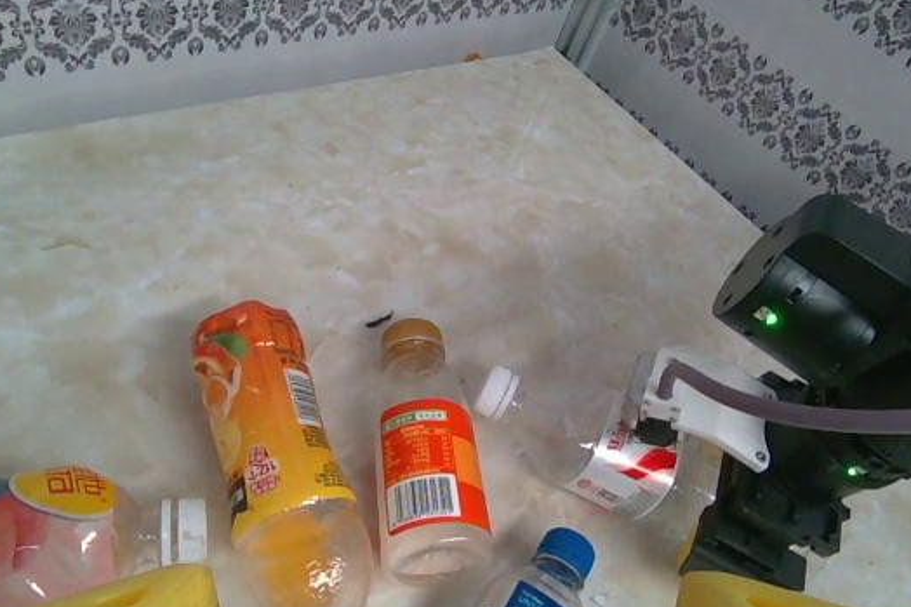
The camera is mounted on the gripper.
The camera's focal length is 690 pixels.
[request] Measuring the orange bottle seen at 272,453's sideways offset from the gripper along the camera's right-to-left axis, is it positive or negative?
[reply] positive
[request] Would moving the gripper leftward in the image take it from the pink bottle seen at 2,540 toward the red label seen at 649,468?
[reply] no
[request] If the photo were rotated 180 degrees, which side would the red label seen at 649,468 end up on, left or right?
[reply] left
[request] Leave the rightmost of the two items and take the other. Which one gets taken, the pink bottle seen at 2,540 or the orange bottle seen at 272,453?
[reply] the pink bottle
